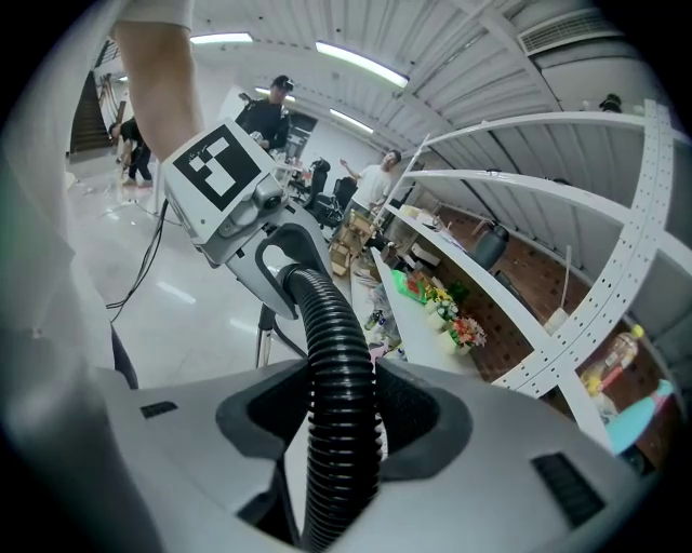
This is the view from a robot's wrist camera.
Point to the ribbed hose. Answer: (337, 410)
What's the camera's distance to point (221, 314) in millimeters? Digits only. Answer: 948
hey which is further back, point (283, 230) or point (271, 260) Answer: point (271, 260)
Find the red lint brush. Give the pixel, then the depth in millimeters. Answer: Red lint brush not found.
